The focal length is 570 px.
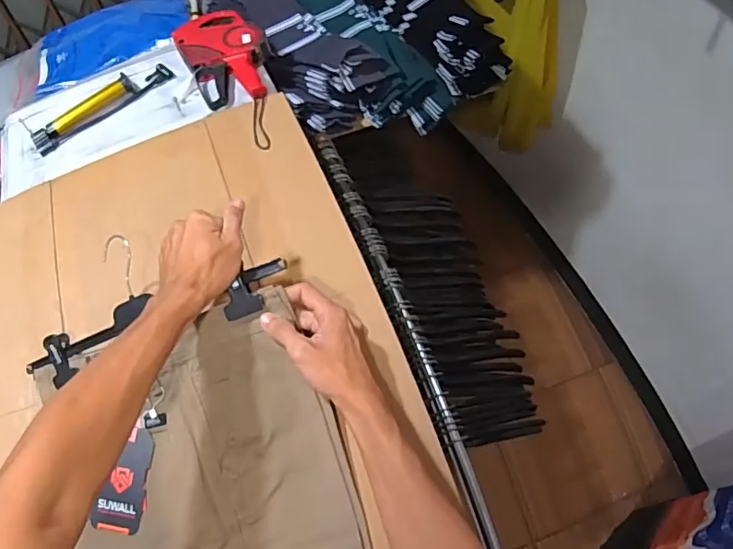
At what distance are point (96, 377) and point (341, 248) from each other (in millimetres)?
351

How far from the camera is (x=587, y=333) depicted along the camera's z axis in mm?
1631

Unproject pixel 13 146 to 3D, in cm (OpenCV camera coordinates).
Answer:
(-57.4, -23.5, 80.0)

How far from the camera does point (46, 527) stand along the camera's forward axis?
278 millimetres

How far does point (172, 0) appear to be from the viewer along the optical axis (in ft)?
3.36

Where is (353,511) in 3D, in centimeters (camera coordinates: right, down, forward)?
(-0.6, 22.6, 51.4)

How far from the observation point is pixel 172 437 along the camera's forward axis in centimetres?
54.9

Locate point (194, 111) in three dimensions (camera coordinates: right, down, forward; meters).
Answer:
(-0.256, -0.257, 0.824)

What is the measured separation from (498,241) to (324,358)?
133.1cm

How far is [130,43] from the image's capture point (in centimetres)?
94.0

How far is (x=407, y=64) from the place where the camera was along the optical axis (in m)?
0.94

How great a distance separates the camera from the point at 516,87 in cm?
139.4

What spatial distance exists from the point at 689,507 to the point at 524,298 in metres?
0.80

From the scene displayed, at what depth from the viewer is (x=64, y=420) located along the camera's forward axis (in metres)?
0.34

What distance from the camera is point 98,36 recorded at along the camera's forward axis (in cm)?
98.5

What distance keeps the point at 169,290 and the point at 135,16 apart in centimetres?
77.7
